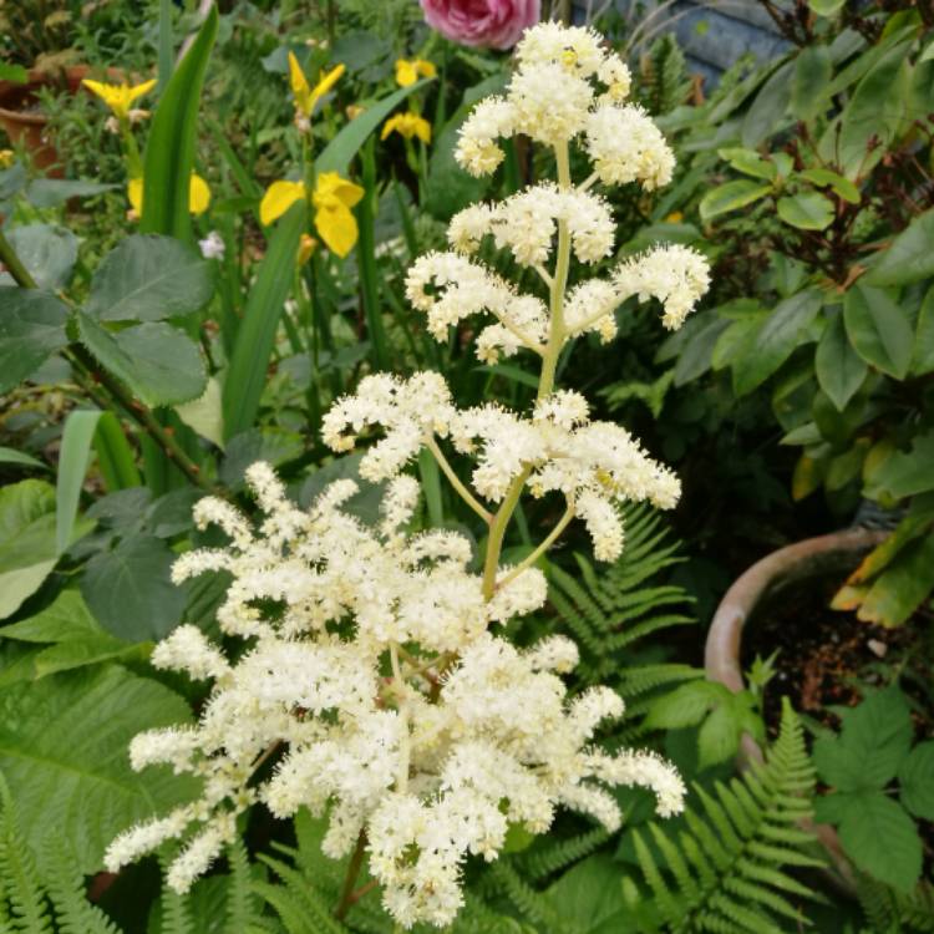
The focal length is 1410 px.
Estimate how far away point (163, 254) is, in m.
0.69
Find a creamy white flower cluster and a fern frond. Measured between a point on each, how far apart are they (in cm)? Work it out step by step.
Creamy white flower cluster: at (507, 447), depth ~ 57.8 cm
Fern frond: at (622, 605), depth ~ 90.3 cm
Difference across the image ~ 12.8 cm
Depth difference = 90.3 - 57.8 = 32.5 cm
Total distance = sqrt(difference across the image**2 + depth difference**2) = sqrt(12.8**2 + 32.5**2) = 34.9 cm
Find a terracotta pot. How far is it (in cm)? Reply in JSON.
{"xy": [759, 597], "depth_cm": 100.8}
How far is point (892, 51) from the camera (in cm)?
77.9
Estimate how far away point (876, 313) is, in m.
0.79
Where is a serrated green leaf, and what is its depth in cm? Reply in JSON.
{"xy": [150, 280], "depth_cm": 68.2}
